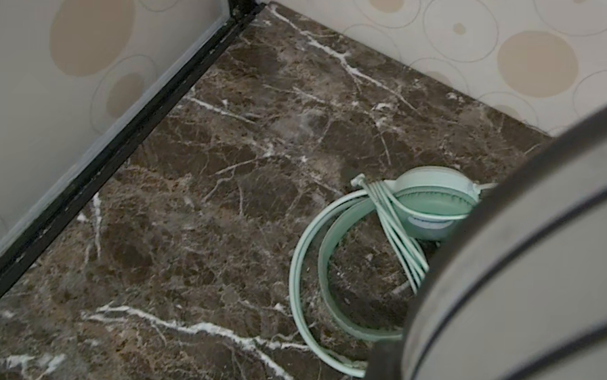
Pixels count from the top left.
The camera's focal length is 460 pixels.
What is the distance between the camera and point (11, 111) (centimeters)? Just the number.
50.0
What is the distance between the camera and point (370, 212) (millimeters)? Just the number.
519
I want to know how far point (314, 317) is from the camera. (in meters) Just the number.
0.502
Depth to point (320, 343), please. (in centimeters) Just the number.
49.2
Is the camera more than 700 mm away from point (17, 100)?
no
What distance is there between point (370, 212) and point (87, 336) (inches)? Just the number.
11.1
